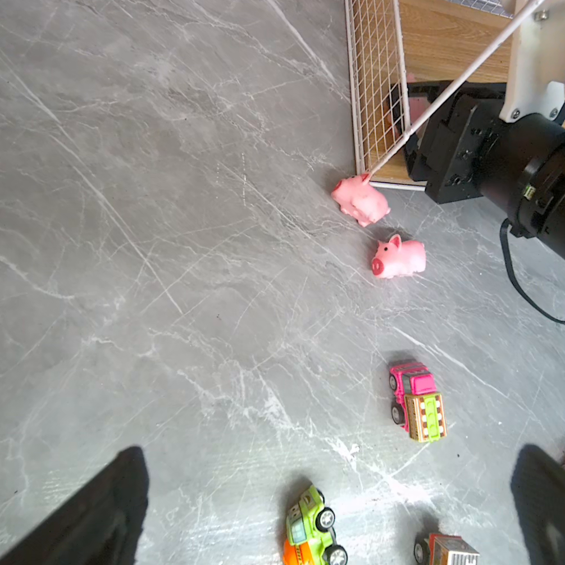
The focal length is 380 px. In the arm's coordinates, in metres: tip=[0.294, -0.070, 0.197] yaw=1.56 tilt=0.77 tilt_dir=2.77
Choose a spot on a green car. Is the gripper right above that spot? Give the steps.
Green car: pixel (315, 559)
Spot straight below the gripper: (243, 396)
Offset right in the image: about 0.046 m
Offset up in the image: about -0.092 m
Image right, in the arm's axes = (cos(yaw), sin(yaw)) = (cos(1.56), sin(1.56)) = (0.011, 1.000)
Image up, in the arm's axes = (-sin(yaw), cos(yaw)) = (-1.000, 0.011)
Move = offset right * image right + offset up * image up = 0.046 * (0.011, 1.000) + (-0.092) * (-1.000, 0.011) = (0.093, 0.045) m
New position = tip + move = (0.294, -0.070) + (0.093, 0.045) = (0.387, -0.025) m
Length of the move = sqrt(0.093^2 + 0.045^2) = 0.103 m
Lined up (within 0.02 m)? 0.103 >= 0.02, so no
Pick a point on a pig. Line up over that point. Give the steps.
Pig: pixel (401, 255)
Spot straight below the gripper: (243, 396)
Offset right in the image: about 0.112 m
Offset up in the image: about 0.095 m
Image right, in the arm's axes = (cos(yaw), sin(yaw)) = (cos(1.56), sin(1.56)) = (0.011, 1.000)
Image up, in the arm's axes = (-sin(yaw), cos(yaw)) = (-1.000, 0.011)
Move = offset right * image right + offset up * image up = 0.112 * (0.011, 1.000) + 0.095 * (-1.000, 0.011) = (-0.094, 0.113) m
New position = tip + move = (0.294, -0.070) + (-0.094, 0.113) = (0.200, 0.043) m
Length of the move = sqrt((-0.094)^2 + 0.113^2) = 0.147 m
Lined up before moving (within 0.02 m)? 0.147 >= 0.02, so no
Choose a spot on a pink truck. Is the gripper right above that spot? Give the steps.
Pink truck: pixel (416, 407)
Spot straight below the gripper: (243, 396)
Offset right in the image: about 0.118 m
Offset up in the image: about -0.010 m
Image right, in the arm's axes = (cos(yaw), sin(yaw)) = (cos(1.56), sin(1.56)) = (0.011, 1.000)
Image up, in the arm's axes = (-sin(yaw), cos(yaw)) = (-1.000, 0.011)
Move = offset right * image right + offset up * image up = 0.118 * (0.011, 1.000) + (-0.010) * (-1.000, 0.011) = (0.011, 0.118) m
New position = tip + move = (0.294, -0.070) + (0.011, 0.118) = (0.305, 0.048) m
Length of the move = sqrt(0.011^2 + 0.118^2) = 0.119 m
Lined up (within 0.02 m)? 0.119 >= 0.02, so no
